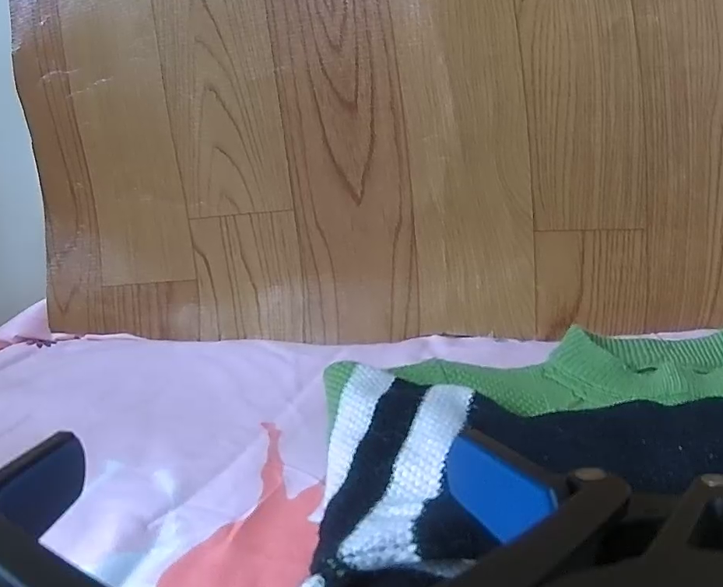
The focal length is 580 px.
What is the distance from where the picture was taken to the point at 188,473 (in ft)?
0.874

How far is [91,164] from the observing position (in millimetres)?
427

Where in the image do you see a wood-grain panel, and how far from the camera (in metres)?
(415, 40), 0.369 metres

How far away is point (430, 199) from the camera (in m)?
0.402

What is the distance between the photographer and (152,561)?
0.202 metres

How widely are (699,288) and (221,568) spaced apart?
37.0cm

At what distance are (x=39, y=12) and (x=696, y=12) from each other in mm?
498

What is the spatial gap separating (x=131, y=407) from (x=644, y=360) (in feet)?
1.042

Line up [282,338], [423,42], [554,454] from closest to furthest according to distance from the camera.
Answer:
[554,454] < [423,42] < [282,338]

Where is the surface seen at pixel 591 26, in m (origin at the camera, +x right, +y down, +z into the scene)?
(0.160, -0.177, 0.344)

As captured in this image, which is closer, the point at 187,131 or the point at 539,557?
the point at 539,557

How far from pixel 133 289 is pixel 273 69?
0.210 m

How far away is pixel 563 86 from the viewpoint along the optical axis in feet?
1.188

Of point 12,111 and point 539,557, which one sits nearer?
point 539,557

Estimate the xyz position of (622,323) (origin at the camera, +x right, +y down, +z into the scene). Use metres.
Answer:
(0.192, 0.021, 0.400)

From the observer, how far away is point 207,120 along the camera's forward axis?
407mm

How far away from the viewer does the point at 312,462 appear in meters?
0.272

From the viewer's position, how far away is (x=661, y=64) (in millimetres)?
342
